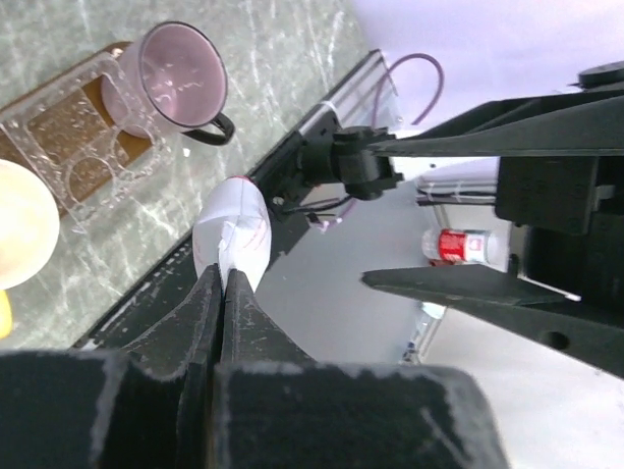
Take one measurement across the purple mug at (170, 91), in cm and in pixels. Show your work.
Actual size ≈ 9.7 cm
Edges: (163, 134), (184, 22)
Size in pixels = √((184 − 163)² + (134 − 22)²) = 114 px
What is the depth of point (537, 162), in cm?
20.6
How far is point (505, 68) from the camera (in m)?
0.67
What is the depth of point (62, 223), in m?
0.42
